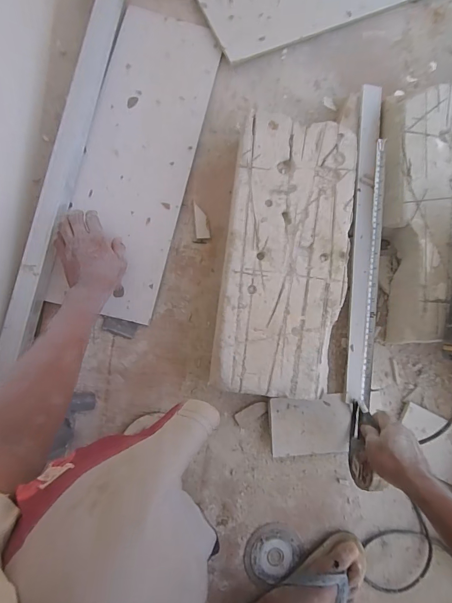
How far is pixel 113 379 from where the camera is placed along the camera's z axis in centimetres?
59.7

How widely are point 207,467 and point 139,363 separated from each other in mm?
217

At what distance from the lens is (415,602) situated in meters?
0.595

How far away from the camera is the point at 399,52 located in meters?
0.722

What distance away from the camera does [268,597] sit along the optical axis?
0.553 m

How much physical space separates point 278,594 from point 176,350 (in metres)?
0.425

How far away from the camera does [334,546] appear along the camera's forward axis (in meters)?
0.586

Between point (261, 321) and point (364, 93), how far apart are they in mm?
480

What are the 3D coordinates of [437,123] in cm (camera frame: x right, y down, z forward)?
(36.9, -31.1, 60.6)

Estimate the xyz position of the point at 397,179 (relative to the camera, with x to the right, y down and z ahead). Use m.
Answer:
(0.299, -0.211, 0.602)

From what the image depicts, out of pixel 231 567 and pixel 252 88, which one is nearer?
pixel 231 567

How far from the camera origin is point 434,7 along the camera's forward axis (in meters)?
0.741

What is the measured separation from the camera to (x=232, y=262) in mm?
545

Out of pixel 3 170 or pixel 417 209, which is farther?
pixel 417 209

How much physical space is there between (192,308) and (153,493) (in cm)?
44.7

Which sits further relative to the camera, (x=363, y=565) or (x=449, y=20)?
(x=449, y=20)

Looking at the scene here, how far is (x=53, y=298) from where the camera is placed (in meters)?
0.602

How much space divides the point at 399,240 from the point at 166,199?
44.2 cm

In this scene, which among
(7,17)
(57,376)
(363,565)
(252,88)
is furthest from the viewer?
(252,88)

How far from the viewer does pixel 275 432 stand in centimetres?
59.5

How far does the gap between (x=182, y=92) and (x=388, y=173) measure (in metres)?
0.411

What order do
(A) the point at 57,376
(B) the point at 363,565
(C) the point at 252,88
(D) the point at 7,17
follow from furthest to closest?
(C) the point at 252,88, (B) the point at 363,565, (D) the point at 7,17, (A) the point at 57,376

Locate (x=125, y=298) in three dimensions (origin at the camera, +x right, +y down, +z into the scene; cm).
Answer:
(-17.6, -0.6, 60.6)
